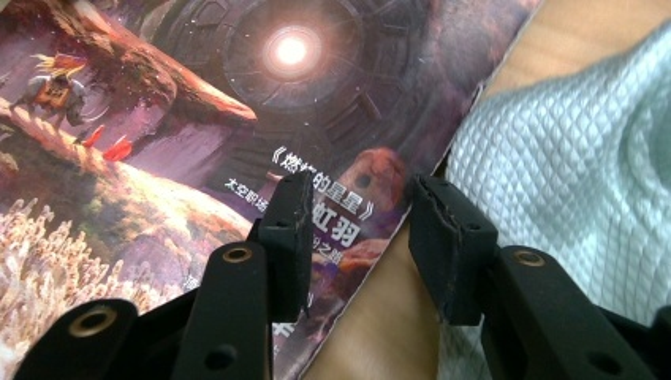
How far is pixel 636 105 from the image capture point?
106mm

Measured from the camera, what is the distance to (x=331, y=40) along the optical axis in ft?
0.355

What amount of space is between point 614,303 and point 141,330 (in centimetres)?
11.2

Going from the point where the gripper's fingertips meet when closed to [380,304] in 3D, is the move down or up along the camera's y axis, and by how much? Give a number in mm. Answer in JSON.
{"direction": "down", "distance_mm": 28}

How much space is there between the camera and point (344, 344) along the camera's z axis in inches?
4.26

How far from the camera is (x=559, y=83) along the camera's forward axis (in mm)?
115

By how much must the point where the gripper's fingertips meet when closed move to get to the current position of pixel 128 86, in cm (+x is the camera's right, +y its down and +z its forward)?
(-7.8, -4.4, 0.3)

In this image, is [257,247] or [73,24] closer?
[257,247]

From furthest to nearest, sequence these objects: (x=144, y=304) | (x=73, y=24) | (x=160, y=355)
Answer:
(x=73, y=24), (x=144, y=304), (x=160, y=355)

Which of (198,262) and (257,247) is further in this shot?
(198,262)

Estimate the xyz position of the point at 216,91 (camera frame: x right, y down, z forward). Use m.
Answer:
(-0.038, -0.032, 0.110)

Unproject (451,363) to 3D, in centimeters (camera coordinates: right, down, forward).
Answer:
(2.9, 4.3, 8.4)

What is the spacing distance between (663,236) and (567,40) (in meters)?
0.072

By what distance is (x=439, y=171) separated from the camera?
0.325 ft

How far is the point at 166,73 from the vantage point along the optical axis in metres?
0.114

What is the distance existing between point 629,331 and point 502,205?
4.2cm

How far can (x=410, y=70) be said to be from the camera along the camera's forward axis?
0.336 feet

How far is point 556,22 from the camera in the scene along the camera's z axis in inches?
4.86

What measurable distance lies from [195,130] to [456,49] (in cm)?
8.3

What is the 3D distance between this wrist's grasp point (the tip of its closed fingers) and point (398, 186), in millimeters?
20

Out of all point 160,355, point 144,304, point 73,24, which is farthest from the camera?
point 73,24

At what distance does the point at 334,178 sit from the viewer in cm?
9.9

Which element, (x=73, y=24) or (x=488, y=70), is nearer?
(x=488, y=70)

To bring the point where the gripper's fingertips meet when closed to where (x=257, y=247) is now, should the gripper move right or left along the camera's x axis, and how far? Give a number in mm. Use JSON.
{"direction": "left", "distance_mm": 25}

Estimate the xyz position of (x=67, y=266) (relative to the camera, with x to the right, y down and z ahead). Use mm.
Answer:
(-79, 22, 100)

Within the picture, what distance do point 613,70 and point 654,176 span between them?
0.121 ft
